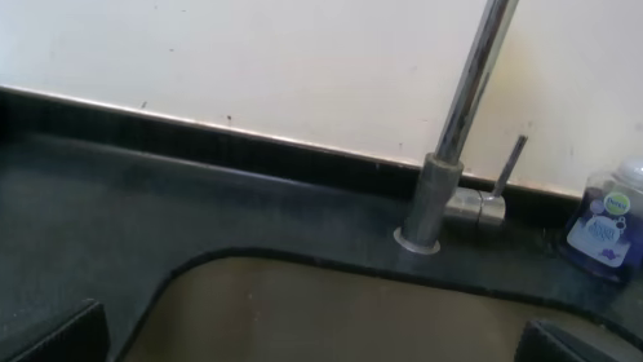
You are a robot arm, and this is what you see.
From this vantage point, how far off is the point at (205, 323)? Use cm.
37.8 cm
Can you tell if the point at (551, 360) is closer to the camera than the point at (49, 186)?
Yes
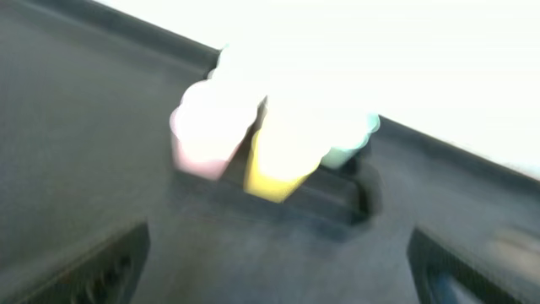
From this vantage point, how far off is the point at (284, 133)? Use cm.
36.0 cm
Can you tell if the point at (482, 209) is closer to the camera than the point at (20, 96)?
No
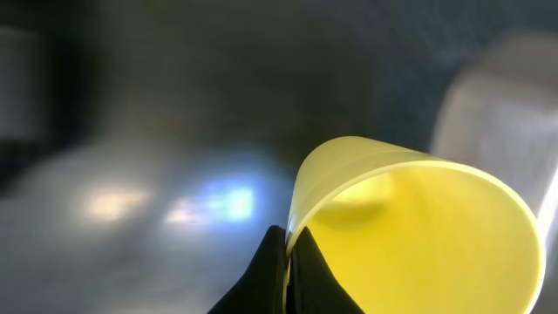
From this vantage point, how far off is the point at (521, 279)? Use cm.
9.0 cm
Can you tell if the point at (418, 249) is closer to the camera than the point at (65, 172)?
Yes
